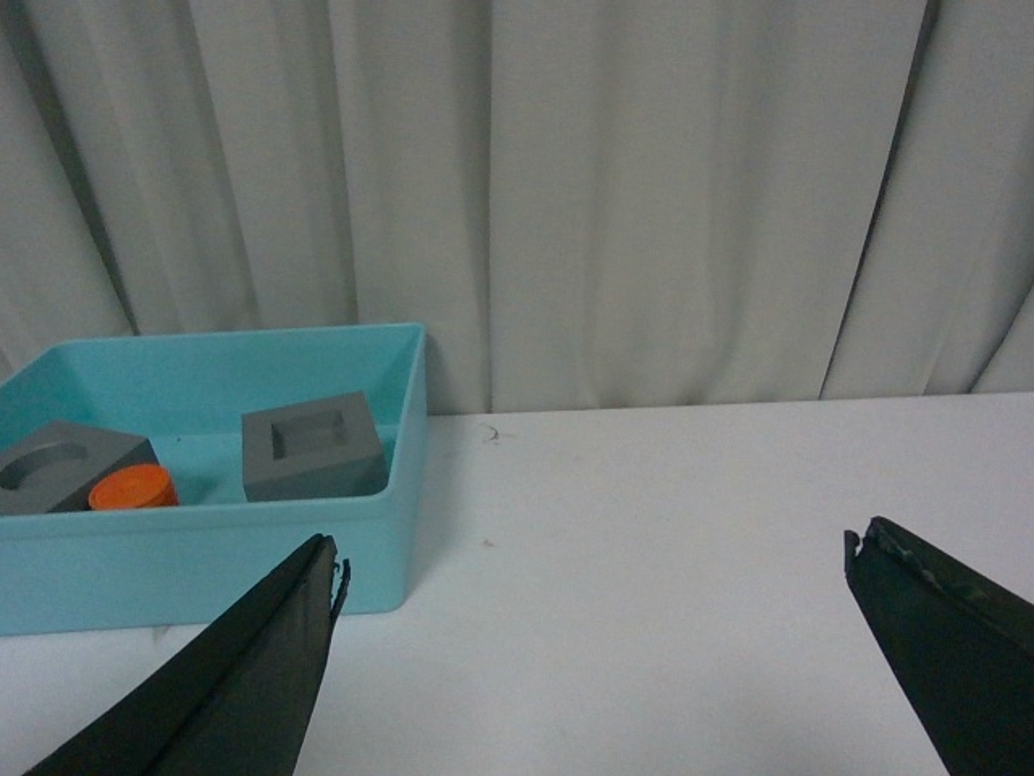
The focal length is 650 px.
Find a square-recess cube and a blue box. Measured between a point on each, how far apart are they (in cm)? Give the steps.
Square-recess cube: pixel (317, 448), depth ≈ 44.9 cm
Blue box: pixel (173, 565), depth ≈ 37.4 cm
Gap across the image ≈ 8.8 cm
Depth gap = 44.9 - 37.4 = 7.5 cm
Straight-line distance = √(gap across the image² + depth gap²) = √(8.8² + 7.5²) = 11.6 cm
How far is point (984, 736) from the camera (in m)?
0.076
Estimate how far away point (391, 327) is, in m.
0.550
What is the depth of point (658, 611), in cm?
41.5
